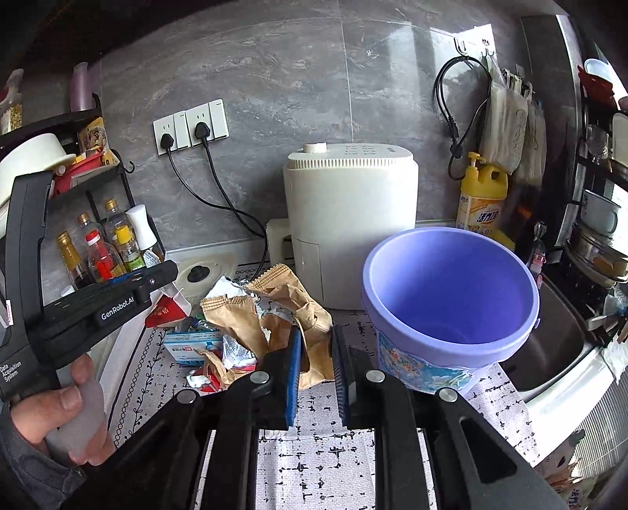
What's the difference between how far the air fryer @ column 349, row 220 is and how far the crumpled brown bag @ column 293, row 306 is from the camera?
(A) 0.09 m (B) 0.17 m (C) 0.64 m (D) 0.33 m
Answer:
B
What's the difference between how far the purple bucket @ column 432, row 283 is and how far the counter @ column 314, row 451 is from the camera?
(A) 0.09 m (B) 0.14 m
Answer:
A
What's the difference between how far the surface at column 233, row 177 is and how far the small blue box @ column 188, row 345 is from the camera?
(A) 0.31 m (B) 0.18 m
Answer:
B
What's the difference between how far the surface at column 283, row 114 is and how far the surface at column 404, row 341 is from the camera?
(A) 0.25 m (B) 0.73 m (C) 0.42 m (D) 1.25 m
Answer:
A
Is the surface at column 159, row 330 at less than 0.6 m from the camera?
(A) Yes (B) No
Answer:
A
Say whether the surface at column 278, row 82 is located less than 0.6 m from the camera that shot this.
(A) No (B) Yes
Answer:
B
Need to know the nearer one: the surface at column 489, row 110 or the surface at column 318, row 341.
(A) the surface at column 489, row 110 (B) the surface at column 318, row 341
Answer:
B
